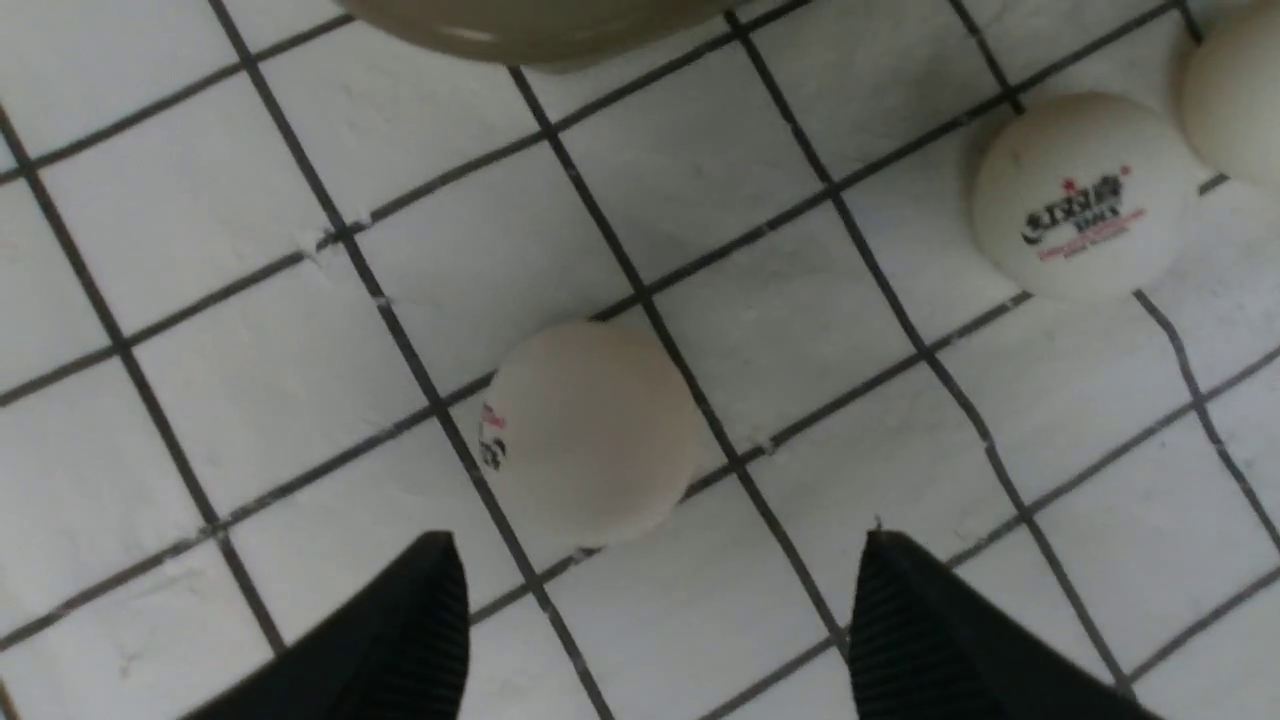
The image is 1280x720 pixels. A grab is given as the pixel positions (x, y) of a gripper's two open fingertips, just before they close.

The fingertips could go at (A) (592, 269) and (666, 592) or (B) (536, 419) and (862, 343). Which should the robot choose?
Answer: A

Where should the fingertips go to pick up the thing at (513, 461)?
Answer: [[456, 343], [721, 532]]

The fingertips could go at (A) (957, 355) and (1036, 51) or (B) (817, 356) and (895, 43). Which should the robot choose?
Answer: A

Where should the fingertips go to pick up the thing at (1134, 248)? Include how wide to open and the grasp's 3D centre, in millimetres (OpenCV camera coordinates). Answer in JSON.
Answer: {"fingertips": [[970, 88], [1125, 350]], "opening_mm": 64, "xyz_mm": [84, -32, 191]}

